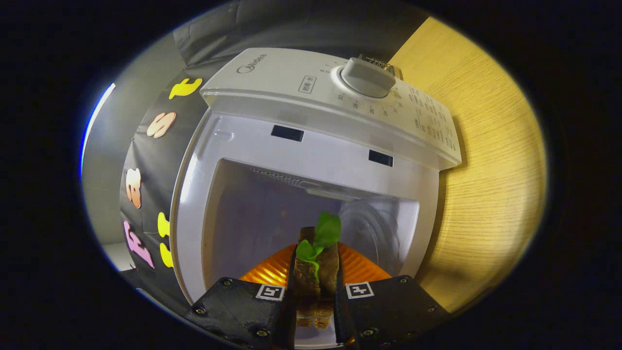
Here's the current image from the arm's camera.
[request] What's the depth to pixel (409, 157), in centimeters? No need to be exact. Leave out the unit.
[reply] 12
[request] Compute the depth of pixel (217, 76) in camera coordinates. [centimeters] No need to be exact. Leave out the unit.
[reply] 7
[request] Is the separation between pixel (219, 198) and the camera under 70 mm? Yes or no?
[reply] no
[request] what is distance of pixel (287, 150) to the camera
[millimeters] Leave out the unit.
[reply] 105
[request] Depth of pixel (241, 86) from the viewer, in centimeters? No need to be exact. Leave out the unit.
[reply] 8
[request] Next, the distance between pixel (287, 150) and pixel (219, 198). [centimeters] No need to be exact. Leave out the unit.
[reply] 7
